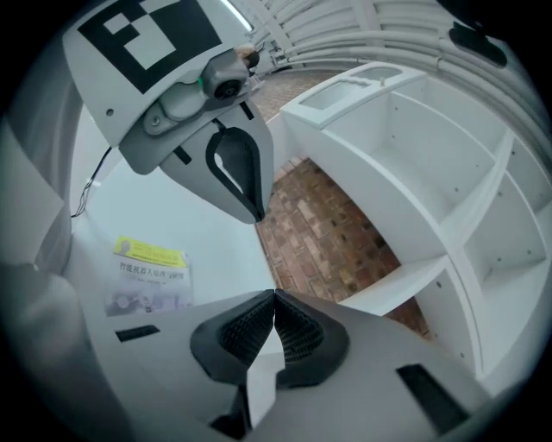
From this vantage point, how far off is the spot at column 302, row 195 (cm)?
The camera sees the spot at column 302, row 195 at a depth of 70.4cm.
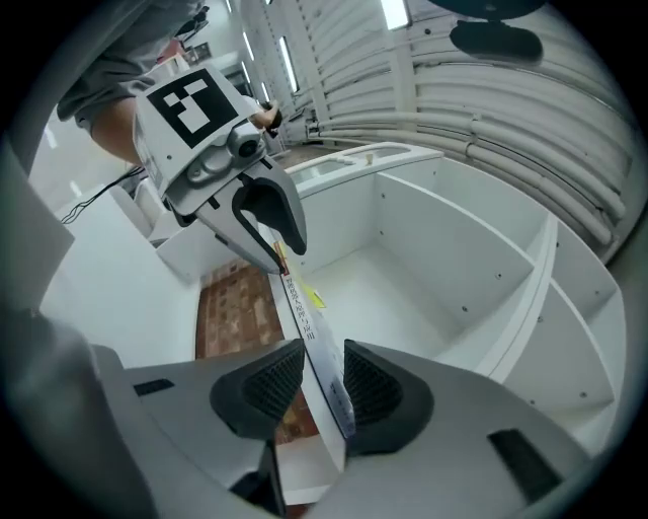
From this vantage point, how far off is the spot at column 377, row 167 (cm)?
The camera sees the spot at column 377, row 167 at a depth of 35.3cm.
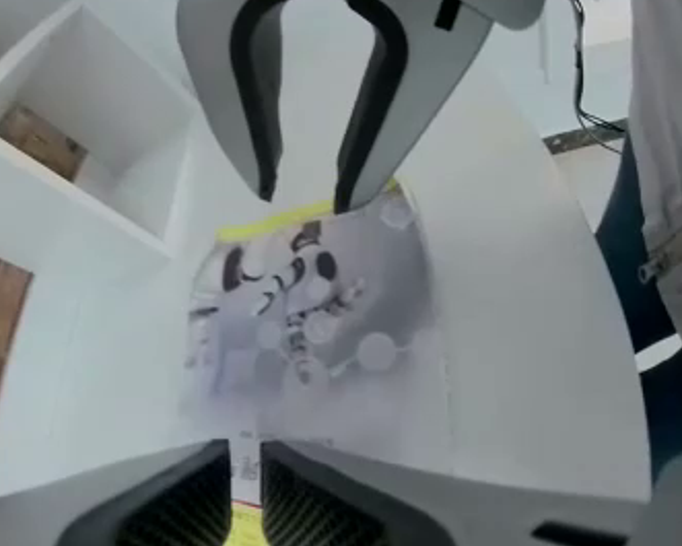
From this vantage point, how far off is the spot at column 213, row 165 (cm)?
The camera sees the spot at column 213, row 165 at a depth of 35.6cm.
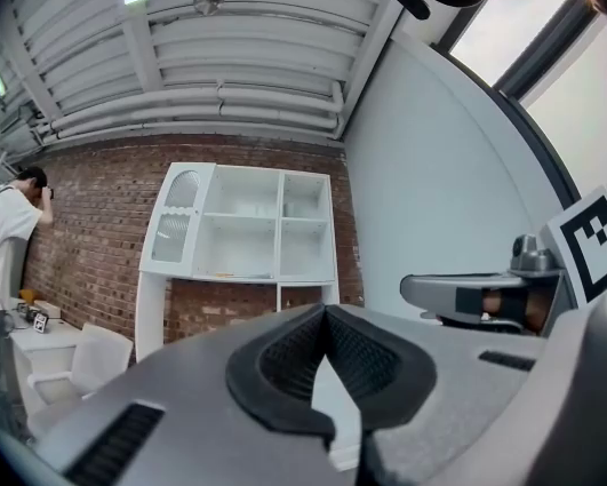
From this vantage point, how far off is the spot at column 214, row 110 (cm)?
The camera sees the spot at column 214, row 110 at a depth of 108.2cm.
